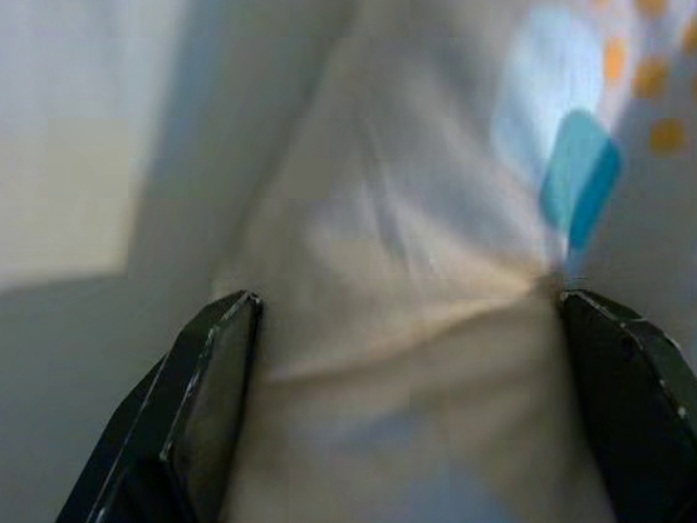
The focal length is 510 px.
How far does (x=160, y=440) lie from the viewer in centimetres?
6.9

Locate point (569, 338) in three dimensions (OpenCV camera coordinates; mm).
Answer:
(42, 15, 95)

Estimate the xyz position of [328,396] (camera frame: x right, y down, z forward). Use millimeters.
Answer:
(-4, 24, 92)

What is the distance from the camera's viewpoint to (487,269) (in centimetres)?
9.6

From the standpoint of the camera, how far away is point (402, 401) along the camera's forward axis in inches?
3.57

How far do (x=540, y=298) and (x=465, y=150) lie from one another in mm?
33

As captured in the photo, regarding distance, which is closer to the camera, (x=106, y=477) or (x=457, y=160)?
(x=106, y=477)

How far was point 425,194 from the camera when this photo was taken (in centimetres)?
9.4

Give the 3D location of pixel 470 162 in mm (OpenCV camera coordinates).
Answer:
(22, -18, 92)

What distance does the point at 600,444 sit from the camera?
0.086 metres

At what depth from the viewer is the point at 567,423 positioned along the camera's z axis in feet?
0.301

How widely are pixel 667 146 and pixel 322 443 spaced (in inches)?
3.32

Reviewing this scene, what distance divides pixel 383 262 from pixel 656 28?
0.066 meters

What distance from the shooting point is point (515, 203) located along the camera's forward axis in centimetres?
9.4

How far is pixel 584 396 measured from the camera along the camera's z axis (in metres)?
0.092

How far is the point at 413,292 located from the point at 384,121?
32 mm

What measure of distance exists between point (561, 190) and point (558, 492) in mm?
54

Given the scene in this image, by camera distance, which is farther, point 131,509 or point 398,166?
point 398,166

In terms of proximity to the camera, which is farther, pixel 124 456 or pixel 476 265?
pixel 476 265

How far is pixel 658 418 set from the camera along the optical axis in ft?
0.237

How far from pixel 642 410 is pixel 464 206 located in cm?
4.4
